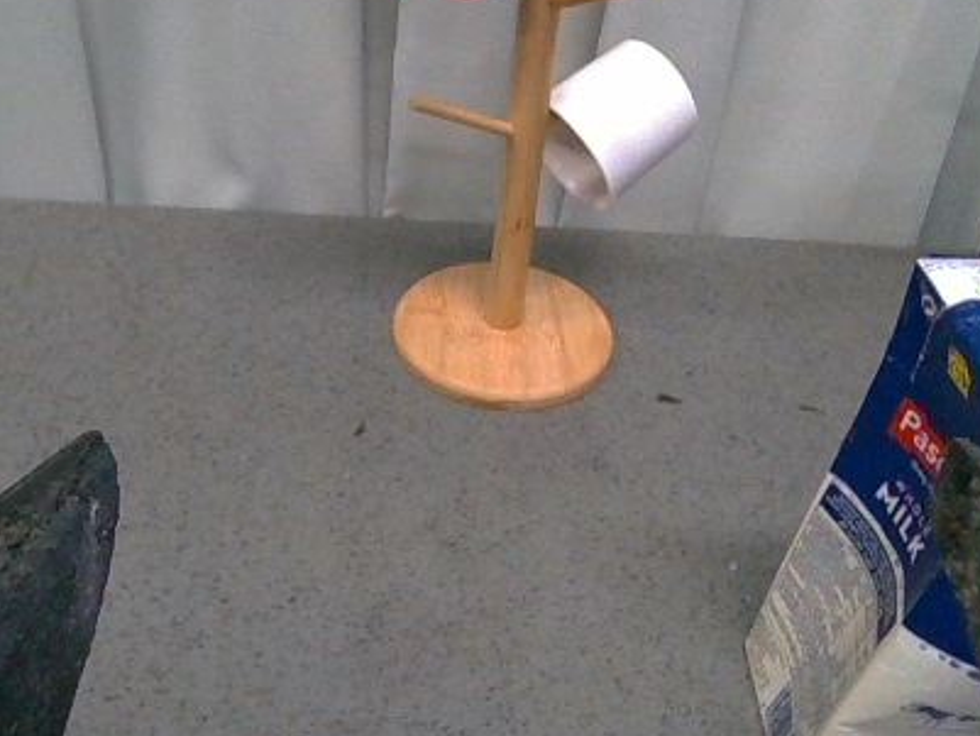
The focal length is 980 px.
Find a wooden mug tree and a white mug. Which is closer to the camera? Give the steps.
Wooden mug tree: pixel (494, 331), depth ≈ 56.6 cm
White mug: pixel (626, 111), depth ≈ 49.4 cm
Compare the depths: 49.4 < 56.6
Closer: white mug
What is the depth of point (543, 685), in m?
0.392
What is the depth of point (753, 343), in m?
0.595
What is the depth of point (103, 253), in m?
0.632
